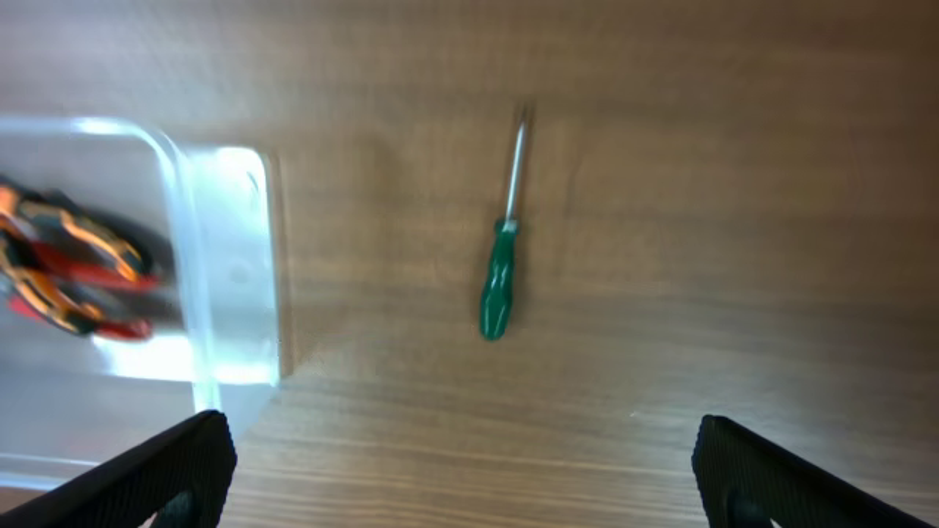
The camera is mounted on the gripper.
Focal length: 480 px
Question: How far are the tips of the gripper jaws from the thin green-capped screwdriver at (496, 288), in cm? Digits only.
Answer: 18.4

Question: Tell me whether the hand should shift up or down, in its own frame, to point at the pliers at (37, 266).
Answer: down

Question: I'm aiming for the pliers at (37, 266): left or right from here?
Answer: left

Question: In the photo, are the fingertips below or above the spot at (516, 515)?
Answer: above

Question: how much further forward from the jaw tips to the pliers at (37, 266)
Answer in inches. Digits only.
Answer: 8.0

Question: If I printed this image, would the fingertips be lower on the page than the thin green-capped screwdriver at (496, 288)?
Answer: yes

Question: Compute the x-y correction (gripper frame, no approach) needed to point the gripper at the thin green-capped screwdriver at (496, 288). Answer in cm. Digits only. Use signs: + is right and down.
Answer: [1.7, 5.7]

